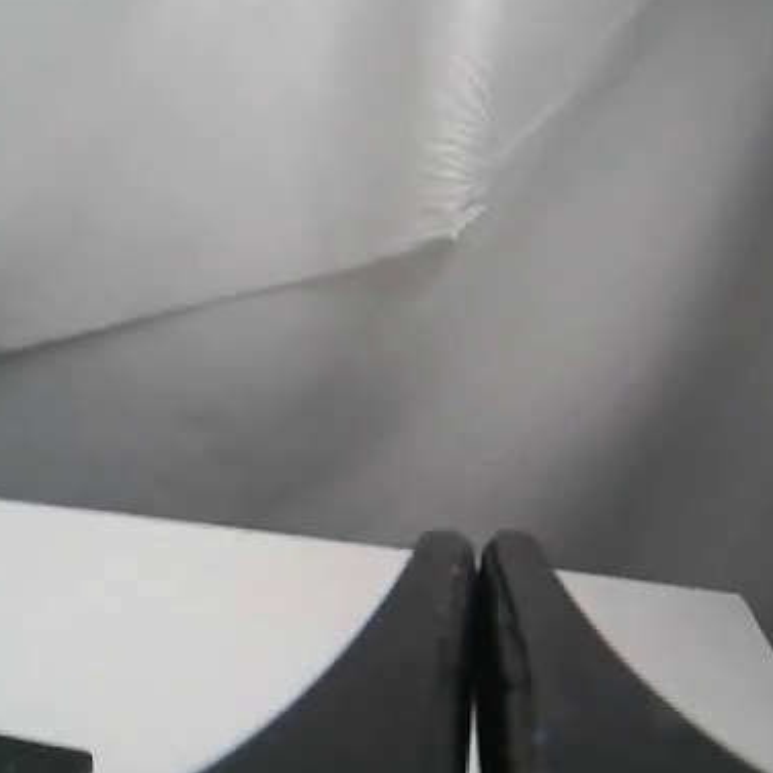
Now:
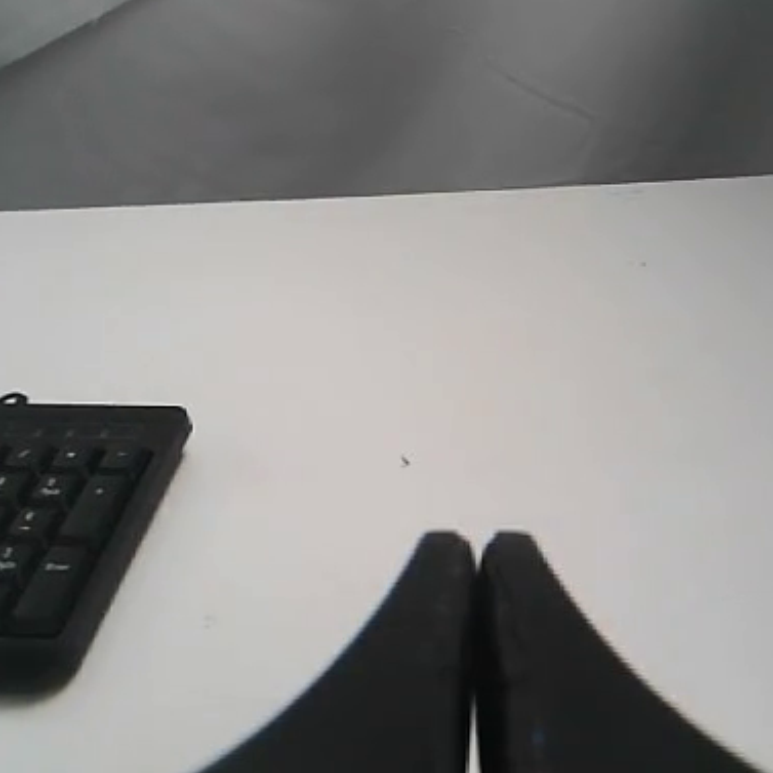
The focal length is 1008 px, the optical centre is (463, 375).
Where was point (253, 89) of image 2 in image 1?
[224, 409]
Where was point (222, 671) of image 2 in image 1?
out of view
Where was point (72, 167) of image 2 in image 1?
[36, 448]
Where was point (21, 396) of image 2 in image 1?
out of view
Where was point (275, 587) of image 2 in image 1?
out of view
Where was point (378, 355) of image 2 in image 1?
hidden
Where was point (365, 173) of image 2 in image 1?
[311, 499]
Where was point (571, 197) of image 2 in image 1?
hidden
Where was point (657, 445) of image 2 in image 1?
out of view
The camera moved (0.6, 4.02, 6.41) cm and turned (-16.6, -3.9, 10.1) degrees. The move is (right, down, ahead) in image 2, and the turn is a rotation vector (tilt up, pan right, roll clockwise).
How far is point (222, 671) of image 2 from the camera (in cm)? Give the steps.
Same point in image 1: out of view, so can't triangulate
Estimated depth ≈ 33.9 cm
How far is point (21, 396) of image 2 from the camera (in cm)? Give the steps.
Same point in image 1: out of view, so can't triangulate
Estimated depth ≈ 47.5 cm
